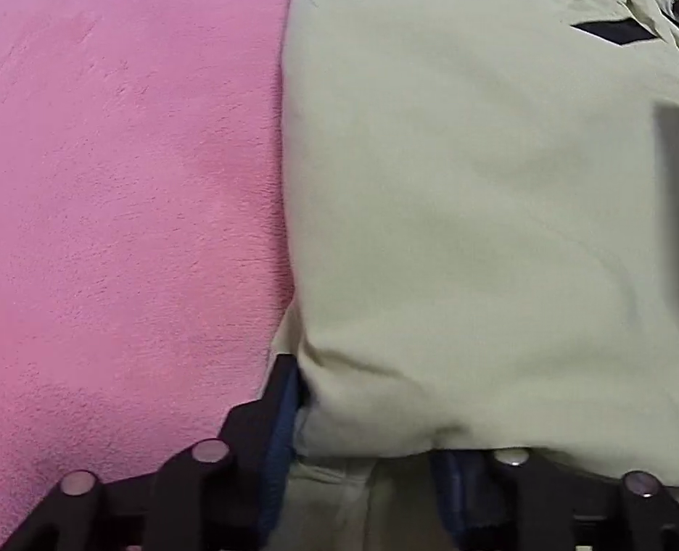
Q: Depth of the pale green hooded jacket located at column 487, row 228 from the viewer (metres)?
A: The camera's distance to the pale green hooded jacket located at column 487, row 228 comes out to 0.121 m.
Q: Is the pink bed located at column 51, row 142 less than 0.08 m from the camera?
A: No
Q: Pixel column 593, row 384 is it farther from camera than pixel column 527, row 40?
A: No
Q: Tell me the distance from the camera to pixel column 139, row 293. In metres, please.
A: In camera coordinates, pixel column 139, row 293 has a depth of 0.123 m.
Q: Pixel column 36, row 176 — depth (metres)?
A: The camera sees pixel column 36, row 176 at a depth of 0.139 m.
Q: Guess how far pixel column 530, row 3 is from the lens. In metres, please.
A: Looking through the camera, pixel column 530, row 3 is about 0.194 m away.
